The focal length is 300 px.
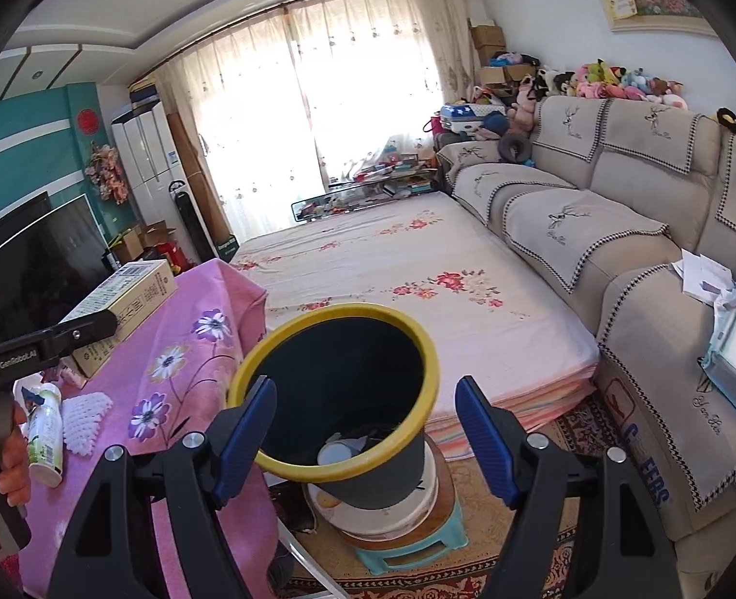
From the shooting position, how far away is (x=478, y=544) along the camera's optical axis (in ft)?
1.785

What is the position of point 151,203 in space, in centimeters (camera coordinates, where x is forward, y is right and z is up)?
(196.2, -186.4, 83.9)

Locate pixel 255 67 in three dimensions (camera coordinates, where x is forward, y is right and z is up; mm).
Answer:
(1925, -1004, 2102)

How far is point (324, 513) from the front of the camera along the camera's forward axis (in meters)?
0.381

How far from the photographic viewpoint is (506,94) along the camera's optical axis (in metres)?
1.781

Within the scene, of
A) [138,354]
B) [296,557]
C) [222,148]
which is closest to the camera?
[138,354]

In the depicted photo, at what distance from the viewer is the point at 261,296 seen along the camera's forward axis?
0.571m

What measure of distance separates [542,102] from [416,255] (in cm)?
147.3

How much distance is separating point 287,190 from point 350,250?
4.408 ft

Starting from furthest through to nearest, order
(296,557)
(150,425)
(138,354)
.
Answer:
(296,557)
(138,354)
(150,425)

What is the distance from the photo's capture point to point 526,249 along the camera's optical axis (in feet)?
3.542

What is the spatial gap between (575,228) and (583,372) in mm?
476

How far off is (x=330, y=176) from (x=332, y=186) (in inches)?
3.99

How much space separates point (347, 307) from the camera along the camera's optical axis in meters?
0.385

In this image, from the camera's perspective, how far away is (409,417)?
234 mm

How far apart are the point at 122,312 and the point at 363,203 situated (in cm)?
237.5

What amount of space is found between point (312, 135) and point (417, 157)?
0.968 metres

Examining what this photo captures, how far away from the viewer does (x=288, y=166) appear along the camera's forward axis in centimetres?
251.4

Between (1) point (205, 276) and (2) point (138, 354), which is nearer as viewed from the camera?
(2) point (138, 354)

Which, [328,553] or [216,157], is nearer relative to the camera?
[328,553]

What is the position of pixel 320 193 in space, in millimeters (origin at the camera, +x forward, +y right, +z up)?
(2681, -452, 1005)

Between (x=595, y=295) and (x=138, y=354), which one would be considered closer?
(x=138, y=354)

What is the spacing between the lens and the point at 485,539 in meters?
0.548
